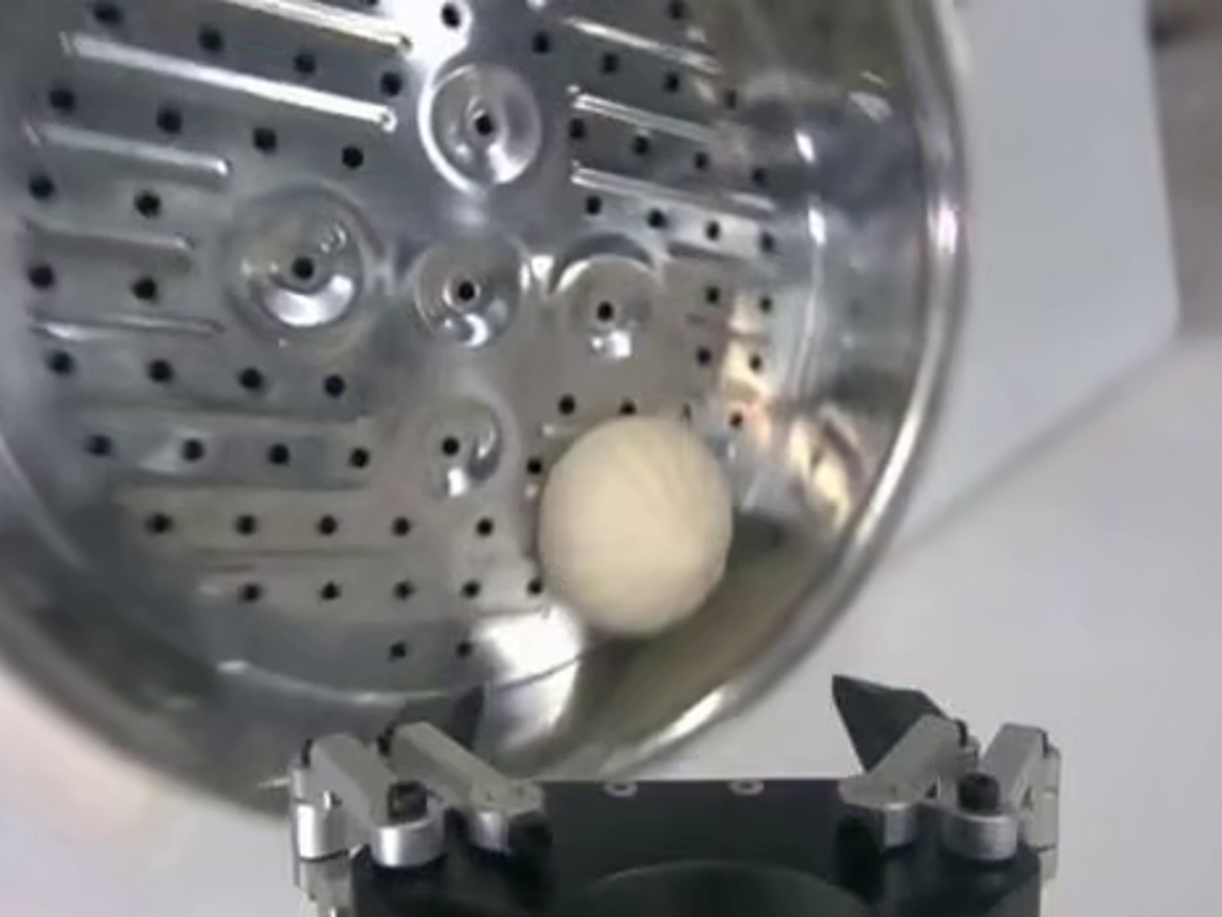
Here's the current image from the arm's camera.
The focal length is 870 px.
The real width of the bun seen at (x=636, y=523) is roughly 6.8cm.
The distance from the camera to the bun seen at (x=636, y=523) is 28.5cm.
